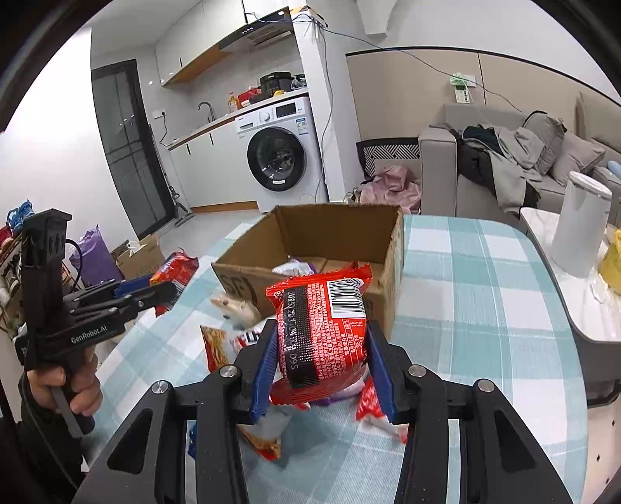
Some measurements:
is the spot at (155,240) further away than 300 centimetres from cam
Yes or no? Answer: no
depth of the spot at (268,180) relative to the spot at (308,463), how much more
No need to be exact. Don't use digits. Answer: one hundred fifty-three centimetres
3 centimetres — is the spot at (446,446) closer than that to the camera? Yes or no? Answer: no
